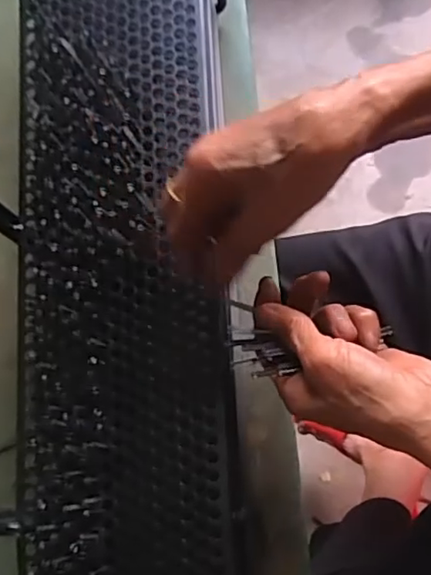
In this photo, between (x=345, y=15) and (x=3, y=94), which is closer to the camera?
(x=3, y=94)

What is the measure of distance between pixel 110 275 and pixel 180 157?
0.099 meters

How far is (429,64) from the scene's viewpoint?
1.057 ft

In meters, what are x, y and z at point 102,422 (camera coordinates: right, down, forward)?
(-0.071, 0.089, 0.381)

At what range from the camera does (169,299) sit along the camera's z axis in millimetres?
407

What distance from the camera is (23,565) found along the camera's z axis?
375 millimetres

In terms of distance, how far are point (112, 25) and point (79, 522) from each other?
1.212ft

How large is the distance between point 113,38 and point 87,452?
0.313 meters

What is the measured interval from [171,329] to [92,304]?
54 millimetres

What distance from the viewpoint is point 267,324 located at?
35.8 centimetres

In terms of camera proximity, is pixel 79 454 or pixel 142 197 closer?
pixel 79 454

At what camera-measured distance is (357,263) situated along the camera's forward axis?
0.545 m

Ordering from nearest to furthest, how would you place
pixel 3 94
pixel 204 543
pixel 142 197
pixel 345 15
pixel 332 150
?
pixel 332 150, pixel 204 543, pixel 142 197, pixel 3 94, pixel 345 15

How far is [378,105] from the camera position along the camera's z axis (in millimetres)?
307

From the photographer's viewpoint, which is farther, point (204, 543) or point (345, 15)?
point (345, 15)

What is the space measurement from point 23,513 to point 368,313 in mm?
253

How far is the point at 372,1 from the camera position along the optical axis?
131.4 centimetres

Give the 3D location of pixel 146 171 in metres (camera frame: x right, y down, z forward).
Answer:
(-0.045, -0.078, 0.446)

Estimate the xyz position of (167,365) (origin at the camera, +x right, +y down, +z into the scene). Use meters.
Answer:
(-0.030, 0.054, 0.389)

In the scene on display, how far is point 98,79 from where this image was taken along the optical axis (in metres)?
0.460

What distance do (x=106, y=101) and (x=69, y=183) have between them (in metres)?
0.065

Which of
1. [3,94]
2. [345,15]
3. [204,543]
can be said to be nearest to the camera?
[204,543]

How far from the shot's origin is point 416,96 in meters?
0.316
